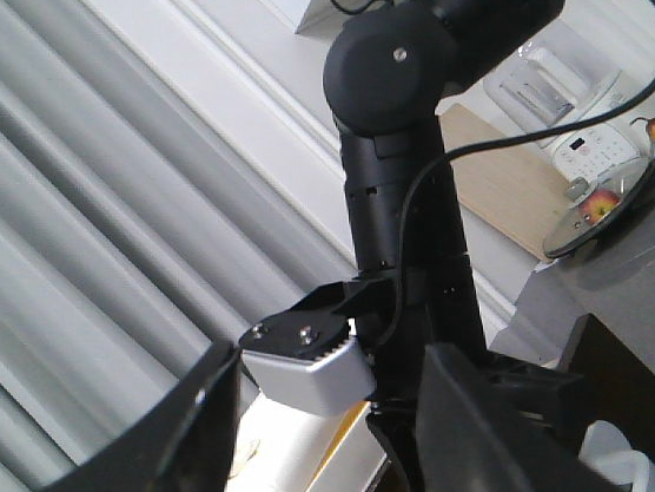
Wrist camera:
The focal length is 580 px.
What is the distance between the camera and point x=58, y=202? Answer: 913 mm
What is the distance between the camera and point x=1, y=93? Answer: 961 mm
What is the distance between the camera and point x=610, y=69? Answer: 1057 mm
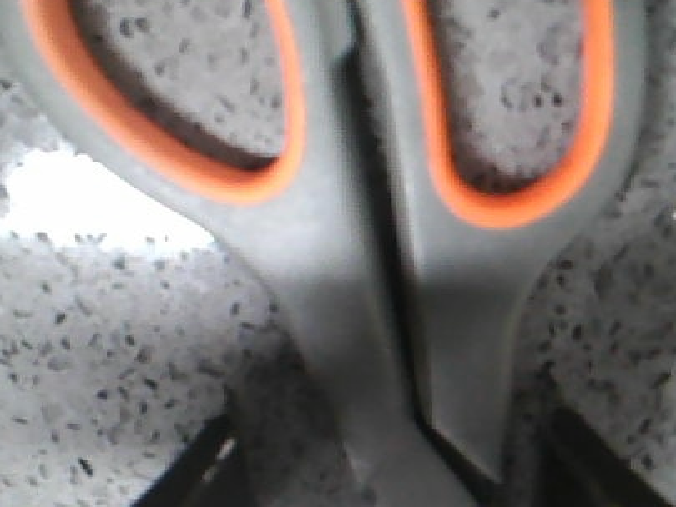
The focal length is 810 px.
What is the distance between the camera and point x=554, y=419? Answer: 110 mm
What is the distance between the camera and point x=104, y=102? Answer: 106 mm
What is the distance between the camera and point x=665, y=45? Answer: 108 mm
